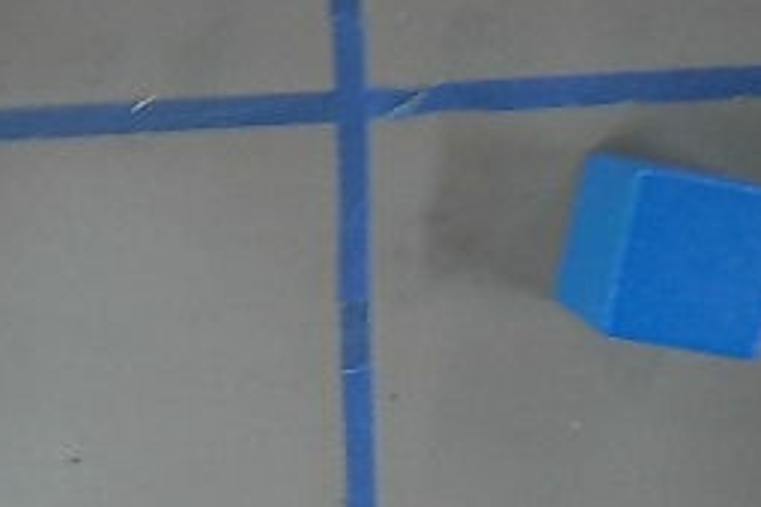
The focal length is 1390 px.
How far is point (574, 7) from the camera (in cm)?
42.6
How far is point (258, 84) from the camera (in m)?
0.428
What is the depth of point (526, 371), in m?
0.456
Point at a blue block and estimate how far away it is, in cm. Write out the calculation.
Position in the image: (675, 257)
Edge pixels: (661, 343), (695, 173)
Apparent size = √((695 - 661)² + (343 - 173)²) = 173 px
True size ≈ 4.9 cm
Depth = focal length · true size / apparent size = 1390 · 4.9 / 173 = 39.4 cm
